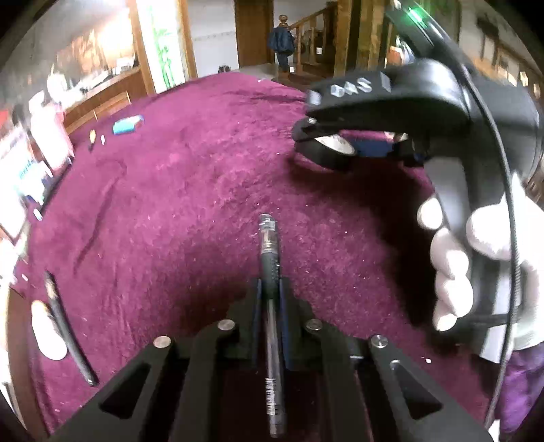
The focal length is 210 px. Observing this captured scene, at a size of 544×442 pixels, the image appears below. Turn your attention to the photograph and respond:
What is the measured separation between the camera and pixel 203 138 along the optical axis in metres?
0.243

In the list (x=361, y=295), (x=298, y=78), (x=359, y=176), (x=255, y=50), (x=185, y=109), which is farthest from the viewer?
(x=255, y=50)

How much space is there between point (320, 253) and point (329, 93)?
10.1cm

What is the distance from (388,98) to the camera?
0.068m

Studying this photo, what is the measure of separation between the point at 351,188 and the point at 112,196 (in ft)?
0.834

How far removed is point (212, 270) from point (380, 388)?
0.118 metres

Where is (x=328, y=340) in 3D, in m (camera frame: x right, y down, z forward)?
(0.021, 0.040, 0.066)

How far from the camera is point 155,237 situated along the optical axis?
15.2 centimetres

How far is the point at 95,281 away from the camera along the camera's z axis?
4.97 inches

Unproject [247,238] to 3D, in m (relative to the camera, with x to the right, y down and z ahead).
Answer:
(-0.016, 0.007, 0.148)

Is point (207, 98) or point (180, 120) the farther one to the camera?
point (207, 98)

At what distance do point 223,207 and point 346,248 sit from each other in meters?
0.101

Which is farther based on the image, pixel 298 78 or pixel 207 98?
pixel 298 78

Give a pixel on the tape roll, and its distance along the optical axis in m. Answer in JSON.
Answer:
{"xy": [326, 153], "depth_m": 0.161}

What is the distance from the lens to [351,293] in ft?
0.395

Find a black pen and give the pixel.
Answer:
(66, 326)

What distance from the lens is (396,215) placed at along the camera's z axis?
0.156 meters

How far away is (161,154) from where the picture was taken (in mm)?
229

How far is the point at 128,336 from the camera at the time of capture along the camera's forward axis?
0.103 meters
